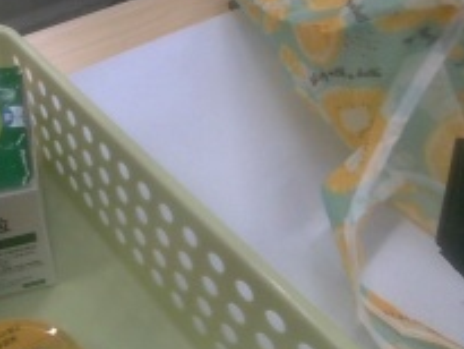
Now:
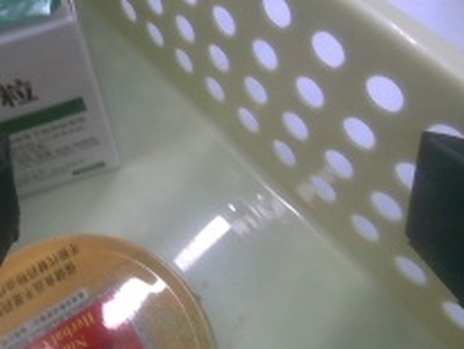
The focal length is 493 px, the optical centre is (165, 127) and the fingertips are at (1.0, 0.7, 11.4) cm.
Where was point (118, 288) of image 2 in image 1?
out of view
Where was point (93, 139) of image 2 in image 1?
[39, 261]
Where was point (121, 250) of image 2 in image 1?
[47, 328]
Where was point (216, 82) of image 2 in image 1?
[120, 231]
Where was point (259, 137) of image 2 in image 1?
[144, 267]
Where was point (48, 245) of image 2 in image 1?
[1, 325]
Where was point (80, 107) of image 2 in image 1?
[33, 238]
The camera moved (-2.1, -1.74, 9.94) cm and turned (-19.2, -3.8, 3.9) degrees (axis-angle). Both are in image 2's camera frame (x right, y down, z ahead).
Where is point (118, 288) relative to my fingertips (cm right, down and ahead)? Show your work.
Same point in image 1: out of view, so can't triangulate
Depth ≈ 12.4 cm
Right of the camera = (x - centre x) * depth / focal length = (118 - 165) * 12.4 / 493 = -1.2 cm
Down from the camera = (y - centre y) * depth / focal length = (288 - 127) * 12.4 / 493 = 4.0 cm
From the fingertips = (right, down, depth) - fingertips = (-1.2, 4.0, 12.4) - (1.0, 0.7, 11.4) = (-2.2, 3.3, 1.0) cm
Between the fingers? no
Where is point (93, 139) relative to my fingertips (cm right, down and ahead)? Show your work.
Same point in image 1: (39, 261)
Lens distortion: small
Corrected for the turn = (39, 261) rotated by (19.2, 3.8, -3.9) degrees = (81, 99)
Parallax in y = 99 - 139 = -40 px
Pixels from centre = 99 - 127 = -28 px
Depth = (focal length * move down - pixels from centre * move ahead) / parallax = (493 * (-1.74) - (-28) * 9.94) / (-40) = (-857.82 - (-278.32)) / (-40) = -579.5 / (-40) = 14.5 cm
Right of the camera = (x - centre x) * depth / focal length = (93 - 165) * 14.5 / 493 = -2.1 cm
Down from the camera = (y - centre y) * depth / focal length = (139 - 127) * 14.5 / 493 = 0.4 cm
From the fingertips = (right, down, depth) - fingertips = (-2.1, 0.4, 14.5) - (1.0, 0.7, 11.4) = (-3.1, -0.3, 3.1) cm
Between the fingers? no
